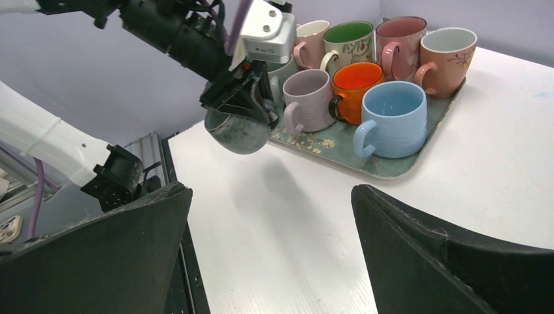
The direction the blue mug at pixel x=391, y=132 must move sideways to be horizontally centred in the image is left.
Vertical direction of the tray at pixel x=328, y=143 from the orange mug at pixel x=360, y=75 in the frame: down
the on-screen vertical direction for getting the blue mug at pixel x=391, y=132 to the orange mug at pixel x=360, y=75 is up
